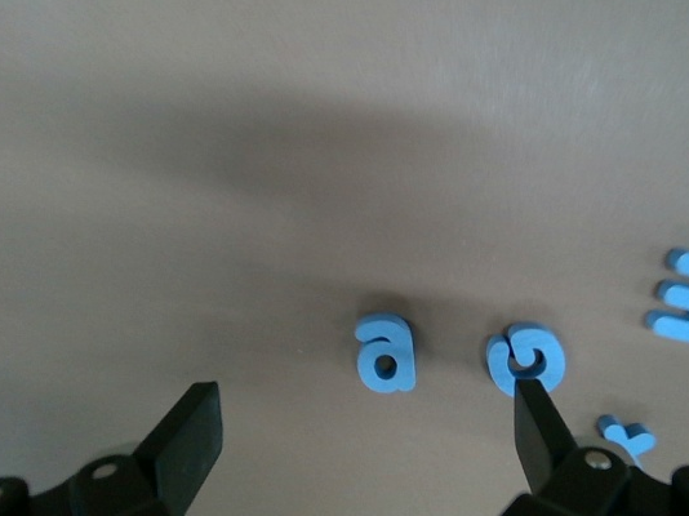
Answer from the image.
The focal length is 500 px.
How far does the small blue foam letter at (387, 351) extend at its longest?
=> about 3 cm
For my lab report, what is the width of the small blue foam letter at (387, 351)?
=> about 2 cm
